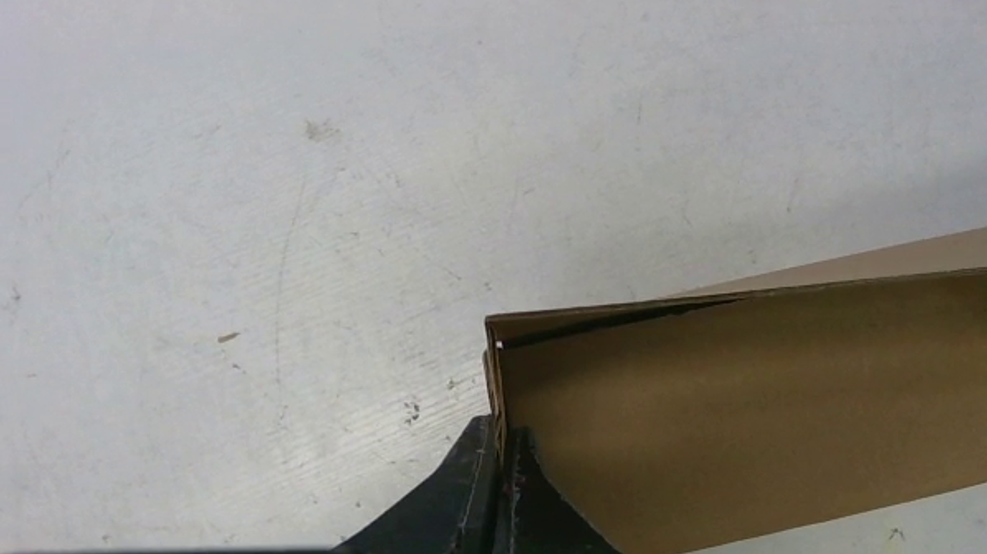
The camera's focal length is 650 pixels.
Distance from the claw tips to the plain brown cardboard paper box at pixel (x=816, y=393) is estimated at 9.9 cm.
